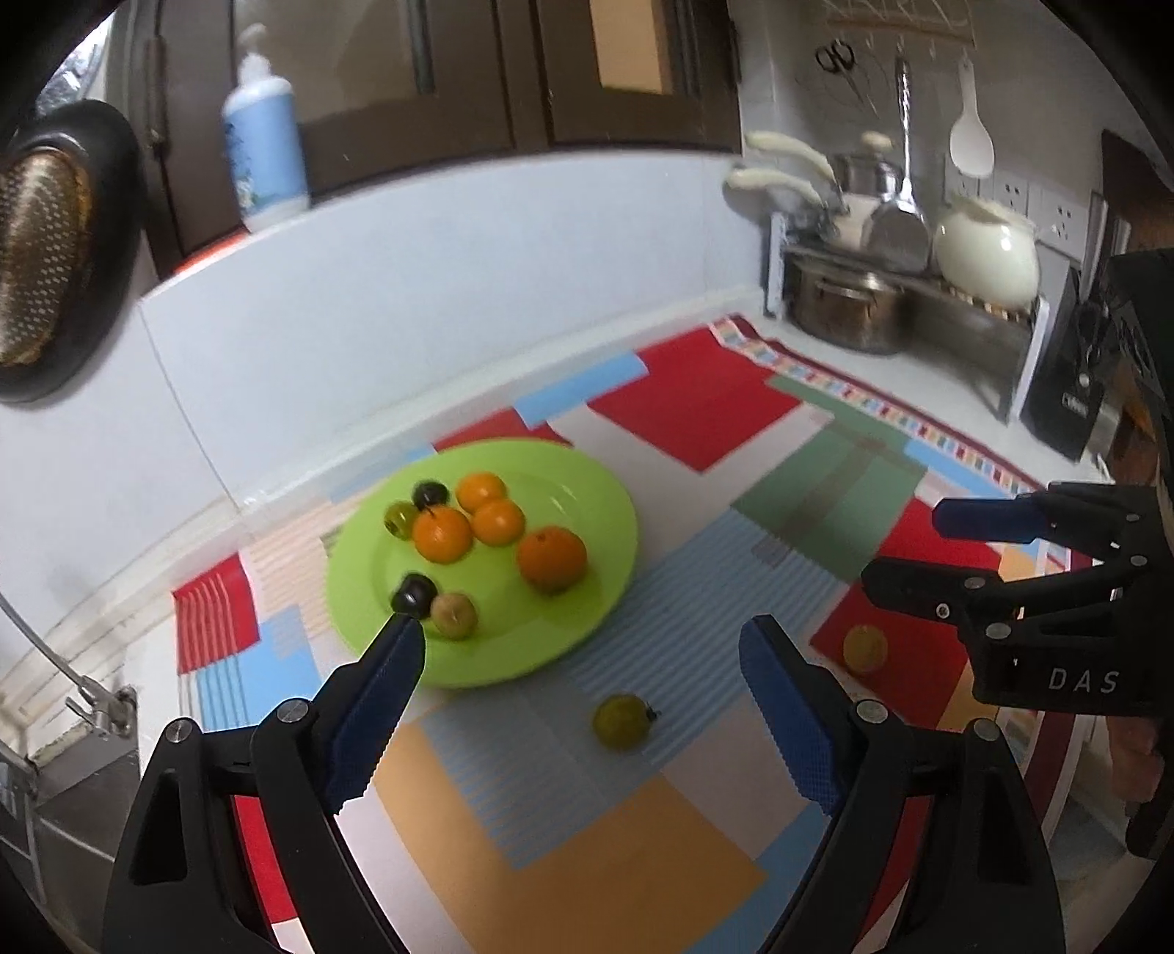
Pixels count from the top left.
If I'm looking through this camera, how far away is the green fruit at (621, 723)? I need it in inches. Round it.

7 inches.

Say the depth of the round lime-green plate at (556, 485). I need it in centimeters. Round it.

34 centimeters.

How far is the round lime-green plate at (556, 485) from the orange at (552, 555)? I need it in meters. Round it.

0.09 meters.

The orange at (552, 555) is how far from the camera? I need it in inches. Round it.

10 inches.

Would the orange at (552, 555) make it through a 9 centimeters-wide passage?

Yes.

